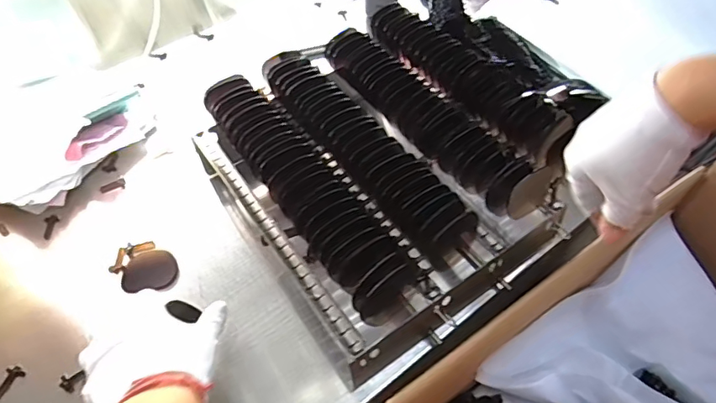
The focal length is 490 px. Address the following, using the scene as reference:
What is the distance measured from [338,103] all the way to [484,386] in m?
0.321

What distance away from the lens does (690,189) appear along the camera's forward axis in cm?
51.2

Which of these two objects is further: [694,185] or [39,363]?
[694,185]

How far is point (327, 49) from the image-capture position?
56.3 cm

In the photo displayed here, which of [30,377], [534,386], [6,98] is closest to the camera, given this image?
[30,377]

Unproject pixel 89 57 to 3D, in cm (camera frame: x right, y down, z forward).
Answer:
(-40.3, -21.7, 74.9)

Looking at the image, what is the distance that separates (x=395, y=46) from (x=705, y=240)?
404 mm

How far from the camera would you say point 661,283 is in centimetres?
50.3

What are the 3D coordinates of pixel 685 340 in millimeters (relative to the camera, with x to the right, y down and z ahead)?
(330, 140, 492)

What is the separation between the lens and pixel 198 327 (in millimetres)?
414

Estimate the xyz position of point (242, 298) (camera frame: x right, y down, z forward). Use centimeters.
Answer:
(-11.0, 9.2, 47.6)

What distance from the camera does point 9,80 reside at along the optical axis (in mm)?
722

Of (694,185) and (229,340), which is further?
(694,185)

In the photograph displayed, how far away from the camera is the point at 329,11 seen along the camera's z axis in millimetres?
797

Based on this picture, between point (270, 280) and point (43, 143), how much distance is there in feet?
1.151

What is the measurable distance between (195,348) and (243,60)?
47.7 cm

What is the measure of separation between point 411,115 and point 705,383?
392 mm

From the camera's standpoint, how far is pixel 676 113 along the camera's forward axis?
273mm

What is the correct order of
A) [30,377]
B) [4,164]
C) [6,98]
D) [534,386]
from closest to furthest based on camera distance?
[30,377]
[534,386]
[4,164]
[6,98]

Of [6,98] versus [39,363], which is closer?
[39,363]

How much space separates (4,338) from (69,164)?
7.90 inches

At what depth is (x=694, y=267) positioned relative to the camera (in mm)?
500

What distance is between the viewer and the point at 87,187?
0.588 meters
